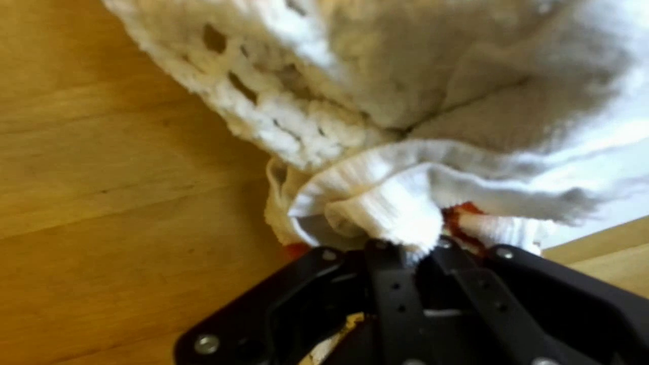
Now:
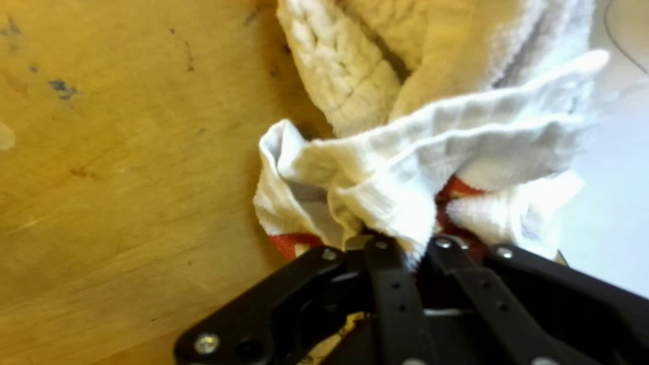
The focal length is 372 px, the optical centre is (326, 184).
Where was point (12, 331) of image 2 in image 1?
out of view
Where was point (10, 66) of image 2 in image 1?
out of view
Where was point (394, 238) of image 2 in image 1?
moved
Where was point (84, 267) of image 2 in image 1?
[0, 101]
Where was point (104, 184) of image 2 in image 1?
out of view
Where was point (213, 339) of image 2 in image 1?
on the gripper
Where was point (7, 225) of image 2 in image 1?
out of view
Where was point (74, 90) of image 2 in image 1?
out of view
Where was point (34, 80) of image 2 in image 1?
out of view
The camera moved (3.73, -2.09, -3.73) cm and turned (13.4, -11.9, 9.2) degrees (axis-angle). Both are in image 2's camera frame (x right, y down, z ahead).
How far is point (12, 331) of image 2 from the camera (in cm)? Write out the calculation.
Match in image 1: out of view, so can't triangulate
Estimated depth ≈ 19.1 cm
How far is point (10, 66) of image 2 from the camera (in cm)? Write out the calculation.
Match in image 1: out of view, so can't triangulate
Estimated depth ≈ 14.6 cm
